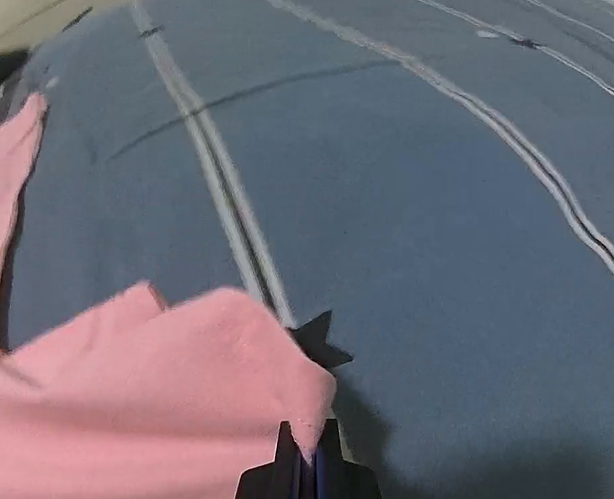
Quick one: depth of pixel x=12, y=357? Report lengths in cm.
17.7 cm
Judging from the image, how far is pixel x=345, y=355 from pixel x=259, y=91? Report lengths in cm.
23.8 cm
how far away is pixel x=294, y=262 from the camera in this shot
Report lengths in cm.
19.9 cm
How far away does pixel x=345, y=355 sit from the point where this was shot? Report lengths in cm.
16.5 cm
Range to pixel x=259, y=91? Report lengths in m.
0.320 m
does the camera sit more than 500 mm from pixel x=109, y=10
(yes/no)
Yes
